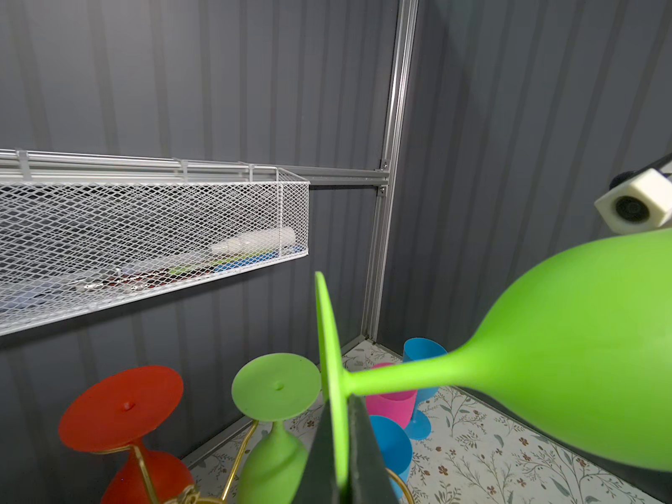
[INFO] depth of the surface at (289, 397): 9.3 inches
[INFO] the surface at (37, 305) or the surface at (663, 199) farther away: The surface at (37, 305)
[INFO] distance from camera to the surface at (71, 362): 14.2 inches
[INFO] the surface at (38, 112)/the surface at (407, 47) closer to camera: The surface at (38, 112)
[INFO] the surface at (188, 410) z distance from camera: 19.8 inches
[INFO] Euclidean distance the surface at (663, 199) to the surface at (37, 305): 18.0 inches
